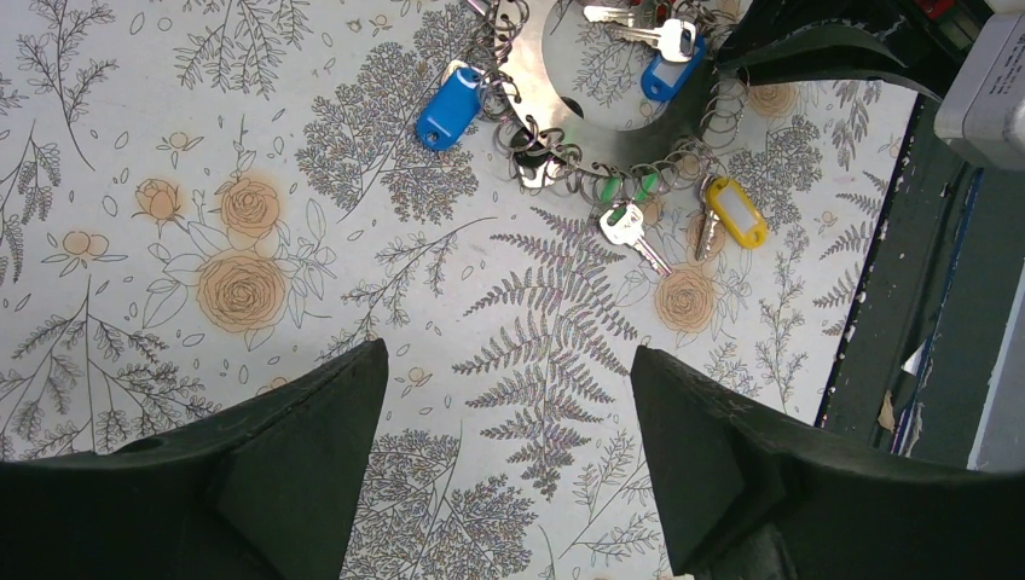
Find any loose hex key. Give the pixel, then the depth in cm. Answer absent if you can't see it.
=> absent
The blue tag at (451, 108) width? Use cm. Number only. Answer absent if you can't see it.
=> 2.2
